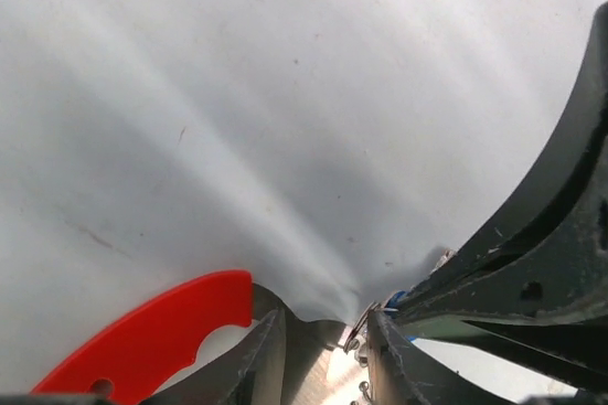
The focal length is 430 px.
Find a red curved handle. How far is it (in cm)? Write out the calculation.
Position in the image: (153, 341)
Opposite edges: (127, 314), (172, 376)
Apparent size = √((172 − 127)² + (376 − 314)²) = 77 px
Real size ≈ 2.6 cm
Distance = focal length × real size ÷ apparent size = 430 × 2.6 ÷ 77 = 14.5 cm
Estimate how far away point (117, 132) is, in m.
0.140
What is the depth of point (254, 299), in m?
0.159
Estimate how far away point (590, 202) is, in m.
0.080
